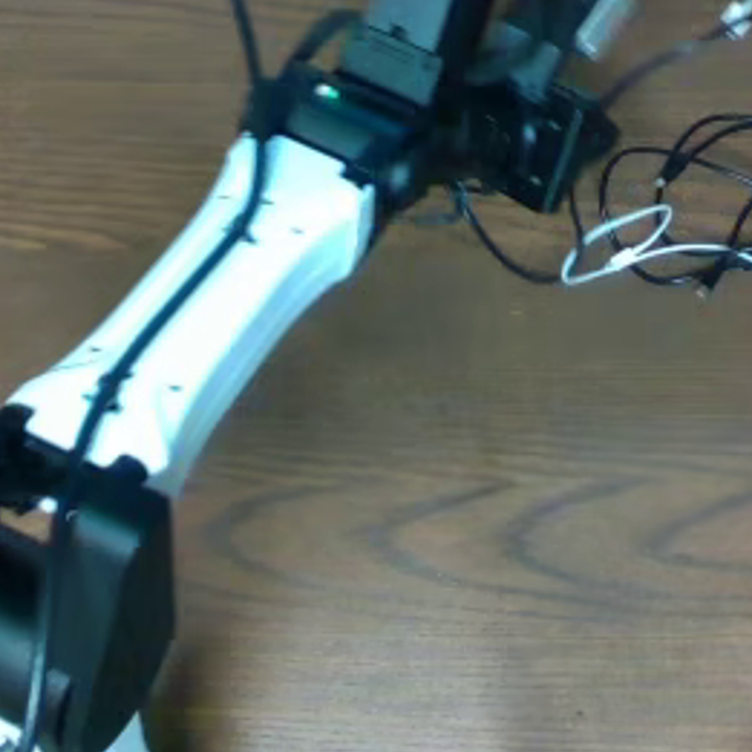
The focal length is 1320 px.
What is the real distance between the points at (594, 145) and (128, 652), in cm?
43.7
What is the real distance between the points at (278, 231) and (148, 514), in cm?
14.0
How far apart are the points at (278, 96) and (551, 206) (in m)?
0.187
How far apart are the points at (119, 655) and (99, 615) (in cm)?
2.2
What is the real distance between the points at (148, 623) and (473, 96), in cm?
32.5
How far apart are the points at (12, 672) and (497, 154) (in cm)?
35.9
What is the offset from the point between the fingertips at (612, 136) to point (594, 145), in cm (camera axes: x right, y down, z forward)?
-1.2, 0.7, -1.4
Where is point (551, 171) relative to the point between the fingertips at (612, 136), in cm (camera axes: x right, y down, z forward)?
-4.6, 3.2, -9.1
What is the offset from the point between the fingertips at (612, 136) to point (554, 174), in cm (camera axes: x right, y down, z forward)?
-4.5, 3.4, -9.3
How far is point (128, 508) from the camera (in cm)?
44.3
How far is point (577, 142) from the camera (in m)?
0.693
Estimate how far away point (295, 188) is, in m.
0.547
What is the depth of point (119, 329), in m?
0.494
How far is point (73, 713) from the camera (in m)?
0.469
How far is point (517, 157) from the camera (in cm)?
70.4
